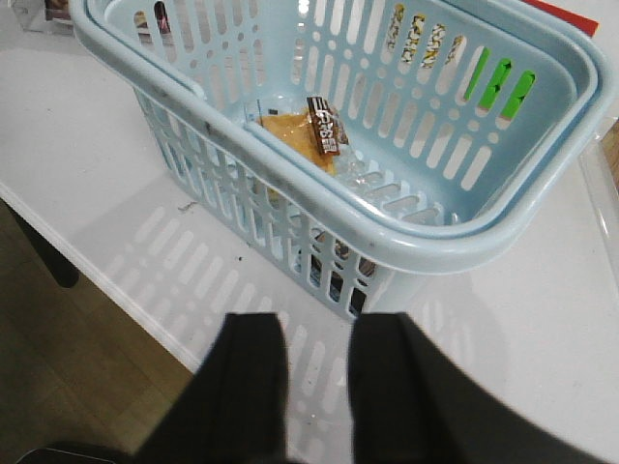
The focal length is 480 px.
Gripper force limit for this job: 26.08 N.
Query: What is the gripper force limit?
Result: 26.08 N
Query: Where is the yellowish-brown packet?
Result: Inside the light blue basket
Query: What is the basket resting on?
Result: Table
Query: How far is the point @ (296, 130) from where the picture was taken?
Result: ~42.7cm
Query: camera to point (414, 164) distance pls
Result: ~46.2cm
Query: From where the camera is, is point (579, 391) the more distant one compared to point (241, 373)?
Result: Yes
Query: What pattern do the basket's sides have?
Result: The sides have rows of elongated slots with rounded ends.
